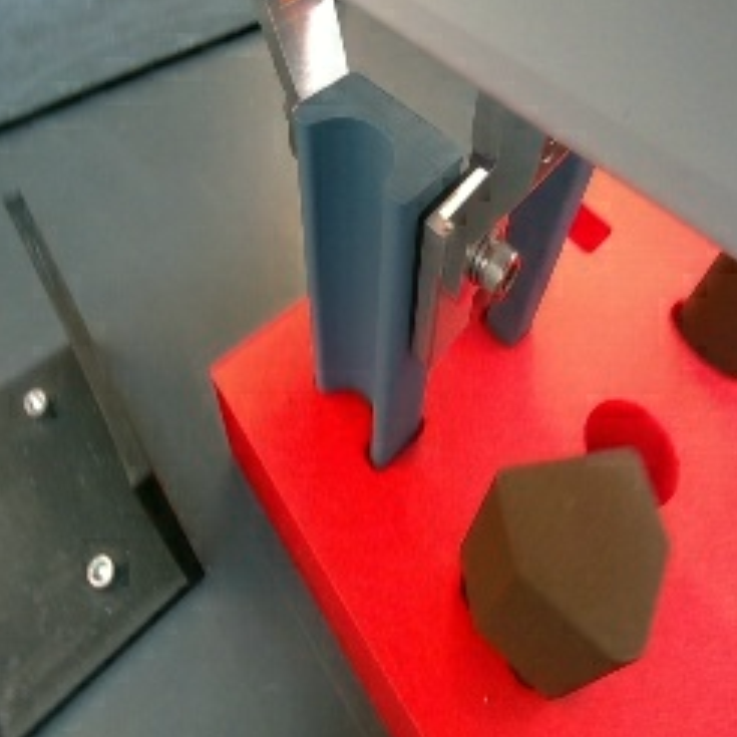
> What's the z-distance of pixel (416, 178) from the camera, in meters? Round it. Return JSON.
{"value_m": 0.11}
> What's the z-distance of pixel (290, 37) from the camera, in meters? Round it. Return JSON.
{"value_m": 0.13}
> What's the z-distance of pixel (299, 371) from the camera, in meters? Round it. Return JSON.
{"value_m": 0.19}
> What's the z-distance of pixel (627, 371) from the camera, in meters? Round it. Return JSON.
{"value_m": 0.20}
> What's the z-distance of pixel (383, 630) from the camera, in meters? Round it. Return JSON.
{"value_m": 0.15}
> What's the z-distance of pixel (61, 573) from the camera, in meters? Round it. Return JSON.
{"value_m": 0.19}
